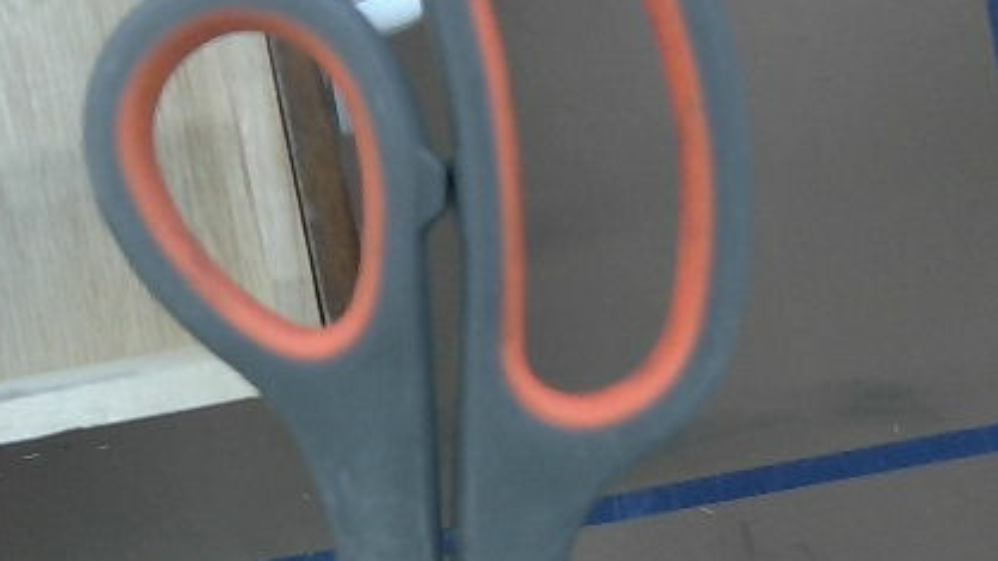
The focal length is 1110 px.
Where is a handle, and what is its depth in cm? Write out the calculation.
Position in the image: (540, 447)
Edge pixels: (467, 279), (744, 265)
Span in the image = sqrt((744 - 467)**2 + (279 - 265)**2) = 277 px
Real span ~ 3.4 cm
Distance from the camera = focal length * real span / span in the image = 1110 * 3.4 / 277 = 13.6 cm
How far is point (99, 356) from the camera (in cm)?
28.7
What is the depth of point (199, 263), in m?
0.141
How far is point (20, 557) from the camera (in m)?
0.418
